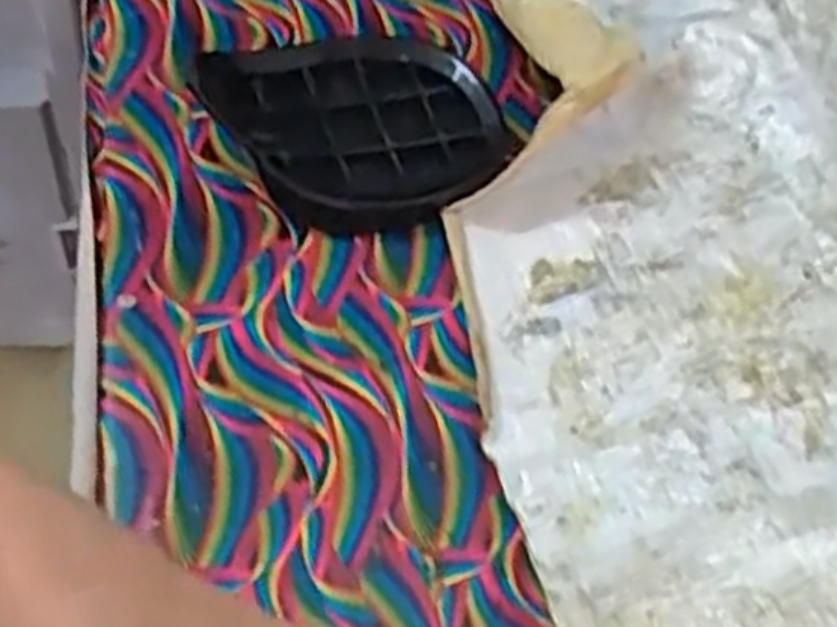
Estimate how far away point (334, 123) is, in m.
0.442
